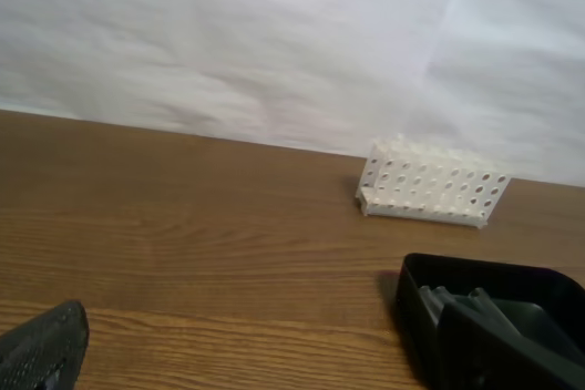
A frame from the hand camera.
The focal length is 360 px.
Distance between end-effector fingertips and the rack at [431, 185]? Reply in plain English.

Measured from the fingertips, the rack at [431, 185] is 0.441 m away.

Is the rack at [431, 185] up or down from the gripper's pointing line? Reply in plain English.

To aim directly at the rack at [431, 185], the end effector must shift, in its own frame, down.

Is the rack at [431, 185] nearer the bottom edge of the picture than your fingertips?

No.

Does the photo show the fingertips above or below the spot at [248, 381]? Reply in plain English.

The fingertips appear above the spot at [248, 381] in the photo.

